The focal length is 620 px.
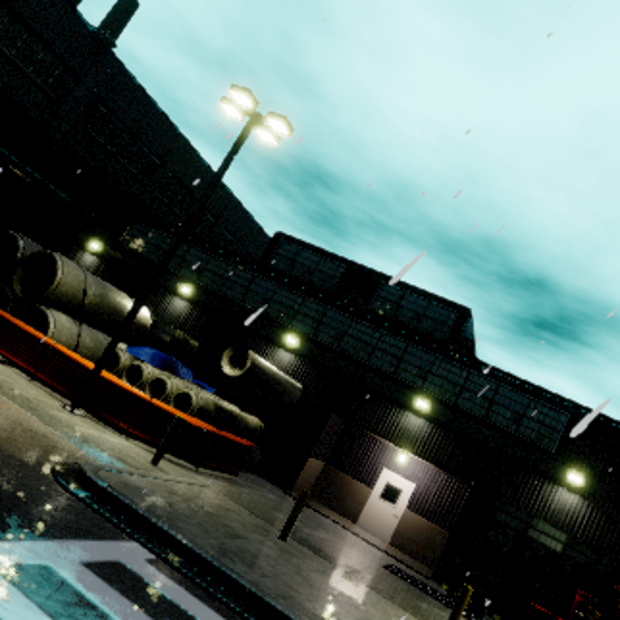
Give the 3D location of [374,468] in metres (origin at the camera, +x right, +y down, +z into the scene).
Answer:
(2.73, 6.52, 25.13)

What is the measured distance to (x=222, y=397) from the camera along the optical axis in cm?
2623

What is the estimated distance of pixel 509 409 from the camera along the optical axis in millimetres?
22381

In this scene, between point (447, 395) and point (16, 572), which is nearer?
point (16, 572)

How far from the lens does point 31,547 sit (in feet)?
25.2

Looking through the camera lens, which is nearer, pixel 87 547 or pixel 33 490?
pixel 87 547

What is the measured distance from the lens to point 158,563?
370 inches

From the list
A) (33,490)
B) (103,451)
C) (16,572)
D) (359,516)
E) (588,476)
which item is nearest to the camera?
(16,572)

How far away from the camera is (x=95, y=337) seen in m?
23.1

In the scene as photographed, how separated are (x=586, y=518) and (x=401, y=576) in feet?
23.4

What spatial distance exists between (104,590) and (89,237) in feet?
86.9

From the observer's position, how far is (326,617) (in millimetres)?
9994

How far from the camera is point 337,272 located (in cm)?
3008

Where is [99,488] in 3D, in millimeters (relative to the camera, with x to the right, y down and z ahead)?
(-3509, 3019, 10769)

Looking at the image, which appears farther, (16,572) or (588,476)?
(588,476)

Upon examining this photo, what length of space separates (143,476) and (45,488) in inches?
124

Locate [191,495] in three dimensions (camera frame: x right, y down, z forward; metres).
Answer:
(-2.52, 4.06, 13.74)

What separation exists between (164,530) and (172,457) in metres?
8.38

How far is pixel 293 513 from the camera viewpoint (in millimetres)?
14113

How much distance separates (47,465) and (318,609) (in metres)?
5.43

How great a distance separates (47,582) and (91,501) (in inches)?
136

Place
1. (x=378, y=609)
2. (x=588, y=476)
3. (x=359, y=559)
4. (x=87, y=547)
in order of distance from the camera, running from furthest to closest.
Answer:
(x=588, y=476), (x=359, y=559), (x=378, y=609), (x=87, y=547)

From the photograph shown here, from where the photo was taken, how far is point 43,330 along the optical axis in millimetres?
22987
